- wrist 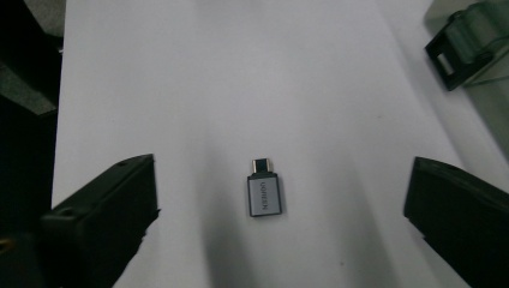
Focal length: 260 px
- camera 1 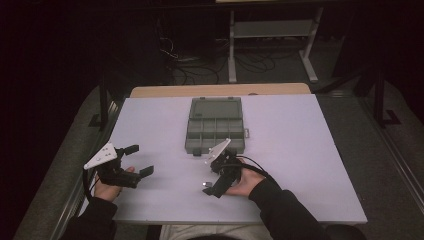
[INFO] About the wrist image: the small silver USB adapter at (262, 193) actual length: 0.026 m
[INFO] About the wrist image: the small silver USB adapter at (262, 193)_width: 0.014 m
